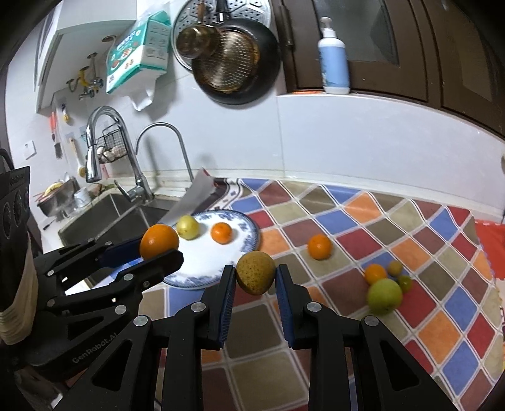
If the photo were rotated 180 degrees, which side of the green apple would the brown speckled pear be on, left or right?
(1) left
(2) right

(2) right

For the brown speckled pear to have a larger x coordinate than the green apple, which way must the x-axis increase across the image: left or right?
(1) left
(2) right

(1) left

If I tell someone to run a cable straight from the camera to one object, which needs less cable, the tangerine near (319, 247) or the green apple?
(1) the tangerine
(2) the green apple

(2) the green apple

